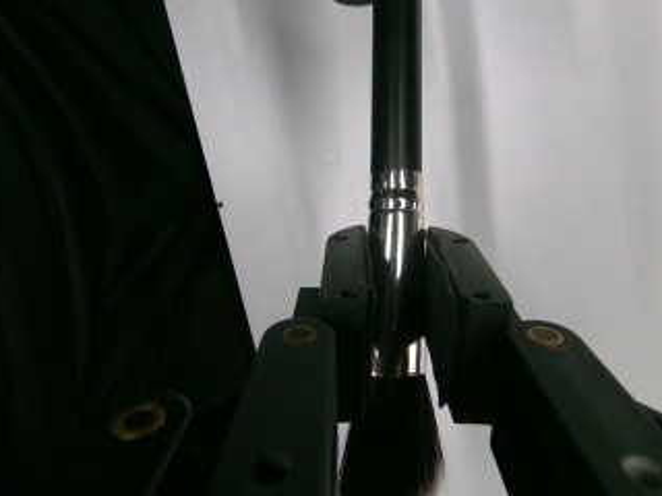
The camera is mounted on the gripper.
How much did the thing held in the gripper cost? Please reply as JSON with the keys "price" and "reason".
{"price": null, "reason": "The photo doesn't show what it cost, so I can't tell."}
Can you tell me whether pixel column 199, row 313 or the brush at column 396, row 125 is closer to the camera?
brush at column 396, row 125
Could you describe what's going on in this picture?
A black two-fingered gripper is positioned around the shiny metal part of a brush, with its dark bristles pointing toward the bottom of the view. Behind it is a pale whitish surface, and a large black area fills the left side.
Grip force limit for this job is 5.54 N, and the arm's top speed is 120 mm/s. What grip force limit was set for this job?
5.54 N
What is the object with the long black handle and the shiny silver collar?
A brush with dark bristles.
